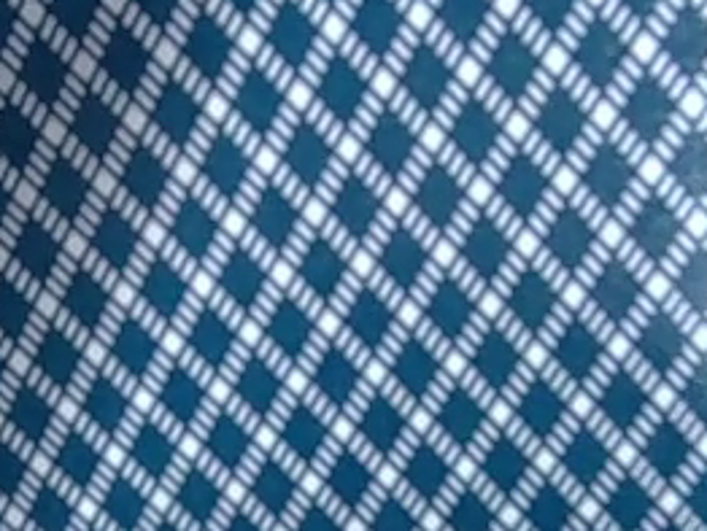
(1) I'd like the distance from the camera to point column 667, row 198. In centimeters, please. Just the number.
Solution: 5.7
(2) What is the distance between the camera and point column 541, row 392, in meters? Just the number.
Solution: 0.060
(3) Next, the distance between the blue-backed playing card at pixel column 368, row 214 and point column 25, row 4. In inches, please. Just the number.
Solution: 0.8
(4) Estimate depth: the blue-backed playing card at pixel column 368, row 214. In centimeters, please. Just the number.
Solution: 5.6
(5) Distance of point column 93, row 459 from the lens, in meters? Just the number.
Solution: 0.059
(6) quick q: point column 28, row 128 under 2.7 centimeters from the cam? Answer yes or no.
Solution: no
